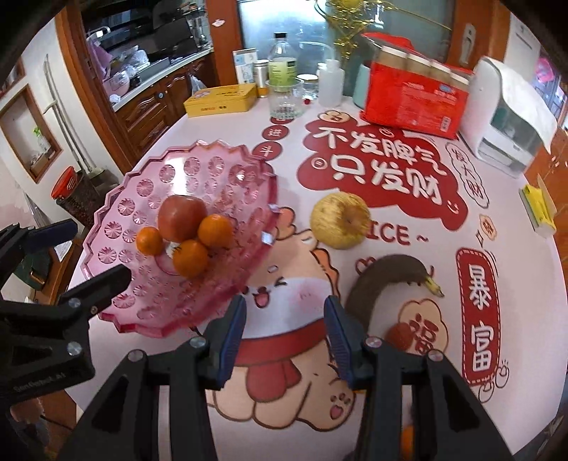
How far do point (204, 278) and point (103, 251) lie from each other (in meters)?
0.162

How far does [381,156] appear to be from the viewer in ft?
1.179

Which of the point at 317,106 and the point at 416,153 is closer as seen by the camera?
the point at 416,153

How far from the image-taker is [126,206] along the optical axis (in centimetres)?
26.7

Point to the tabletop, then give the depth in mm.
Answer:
[432, 266], 246 mm

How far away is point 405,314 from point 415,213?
159mm

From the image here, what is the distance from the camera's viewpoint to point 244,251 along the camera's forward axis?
0.218 metres

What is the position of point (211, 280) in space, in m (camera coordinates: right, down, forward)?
(-0.080, 0.039, 0.225)

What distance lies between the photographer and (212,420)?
168 mm

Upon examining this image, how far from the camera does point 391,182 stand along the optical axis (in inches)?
12.73

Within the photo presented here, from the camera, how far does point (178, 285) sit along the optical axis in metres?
0.236

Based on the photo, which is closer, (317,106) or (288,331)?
(288,331)

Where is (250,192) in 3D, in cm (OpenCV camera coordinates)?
(-4.3, -6.4, 26.1)

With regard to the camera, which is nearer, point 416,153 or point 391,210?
point 391,210

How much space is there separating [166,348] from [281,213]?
232 millimetres

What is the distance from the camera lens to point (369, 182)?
32.3 cm

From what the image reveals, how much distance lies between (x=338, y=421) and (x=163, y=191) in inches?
15.31

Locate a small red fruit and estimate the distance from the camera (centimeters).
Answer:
(399,335), 18.5 centimeters

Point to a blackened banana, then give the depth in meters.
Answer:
[382,284], 0.214 meters

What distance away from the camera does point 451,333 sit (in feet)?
0.649

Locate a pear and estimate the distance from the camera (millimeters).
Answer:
(340, 220), 224 millimeters
